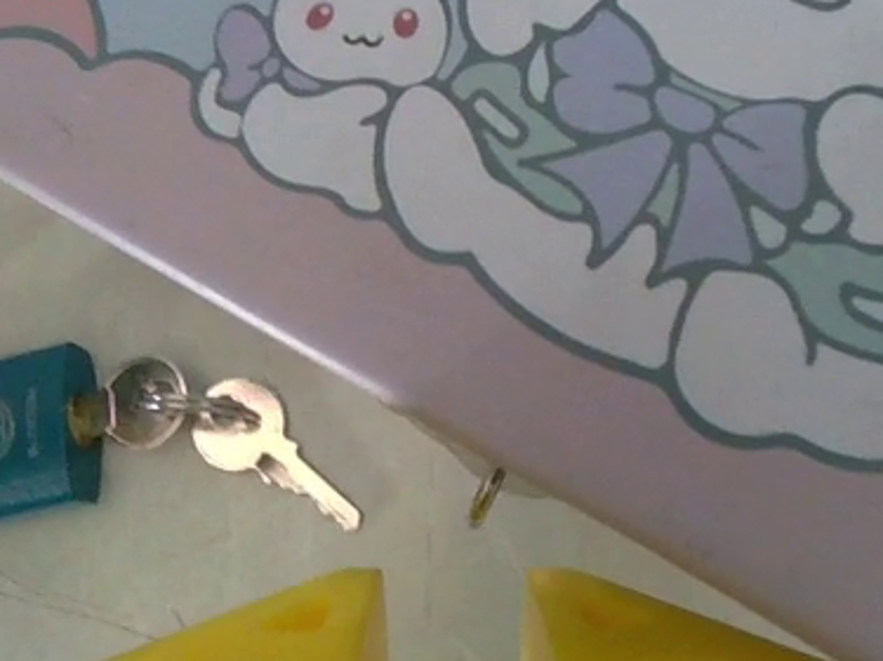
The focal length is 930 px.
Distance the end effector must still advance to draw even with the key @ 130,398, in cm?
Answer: 5.2 centimetres
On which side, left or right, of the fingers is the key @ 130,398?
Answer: left
